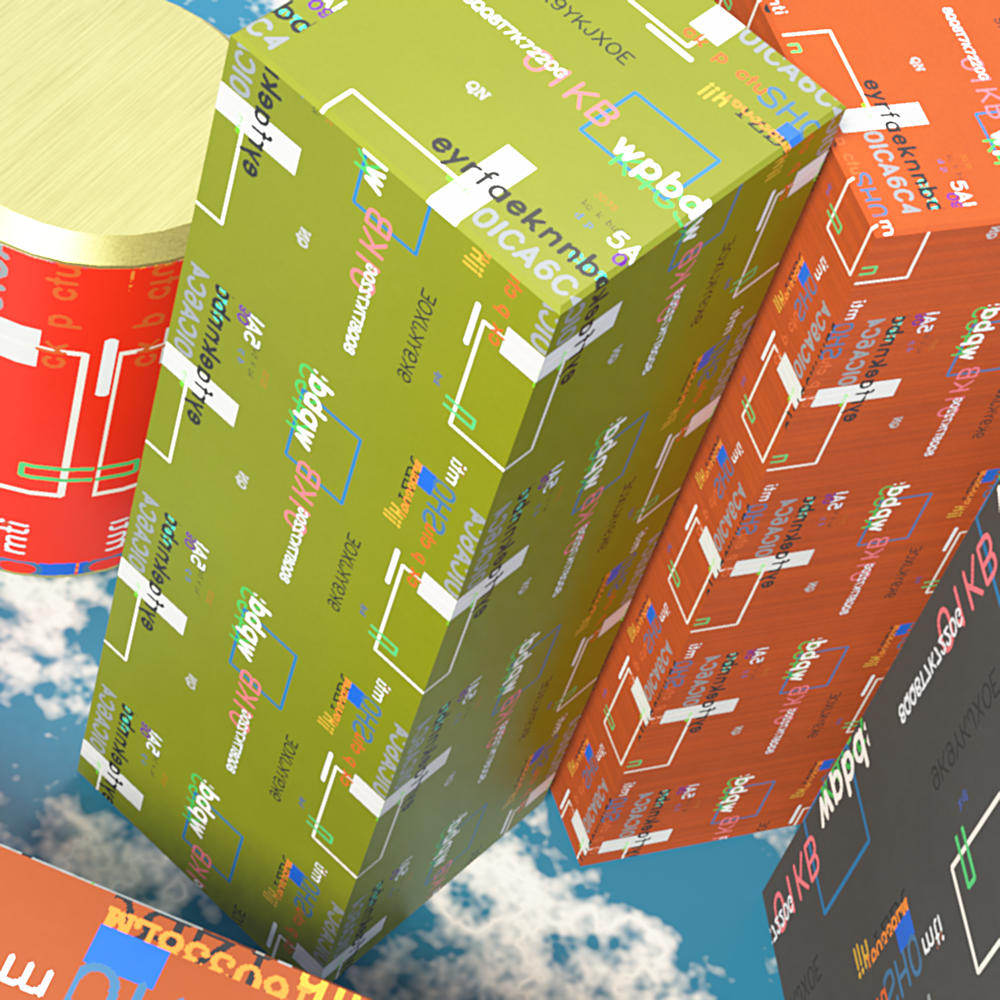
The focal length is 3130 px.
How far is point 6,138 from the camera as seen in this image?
1.933 feet

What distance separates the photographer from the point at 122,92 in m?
0.603

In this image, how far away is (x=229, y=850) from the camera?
0.611 metres

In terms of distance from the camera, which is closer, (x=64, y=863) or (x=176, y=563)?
(x=176, y=563)

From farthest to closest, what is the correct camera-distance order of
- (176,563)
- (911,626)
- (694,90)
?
(911,626) → (176,563) → (694,90)

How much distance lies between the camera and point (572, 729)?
2.081 ft

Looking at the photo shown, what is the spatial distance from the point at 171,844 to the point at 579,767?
0.279 ft

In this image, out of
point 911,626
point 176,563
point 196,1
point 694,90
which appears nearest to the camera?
point 694,90

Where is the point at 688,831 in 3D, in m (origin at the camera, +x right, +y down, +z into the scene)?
(0.039, 0.069, 0.654)

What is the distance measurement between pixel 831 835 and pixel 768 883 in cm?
3.9

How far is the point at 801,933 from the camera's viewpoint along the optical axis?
0.633 m

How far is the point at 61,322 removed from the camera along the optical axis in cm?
59.4

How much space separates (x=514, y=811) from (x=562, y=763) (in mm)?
16

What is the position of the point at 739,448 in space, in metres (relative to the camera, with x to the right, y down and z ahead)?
(0.042, -0.009, 0.552)

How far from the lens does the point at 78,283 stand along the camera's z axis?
585 millimetres

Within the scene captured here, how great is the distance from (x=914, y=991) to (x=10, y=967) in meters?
0.172

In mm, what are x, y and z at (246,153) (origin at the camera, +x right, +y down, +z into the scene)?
(-39, -54, 485)

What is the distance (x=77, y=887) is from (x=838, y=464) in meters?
0.151

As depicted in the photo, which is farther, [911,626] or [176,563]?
[911,626]

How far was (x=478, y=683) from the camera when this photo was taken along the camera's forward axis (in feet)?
1.821

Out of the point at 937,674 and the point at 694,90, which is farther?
the point at 937,674

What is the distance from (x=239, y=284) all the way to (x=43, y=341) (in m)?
0.104

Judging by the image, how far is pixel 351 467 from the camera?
511mm
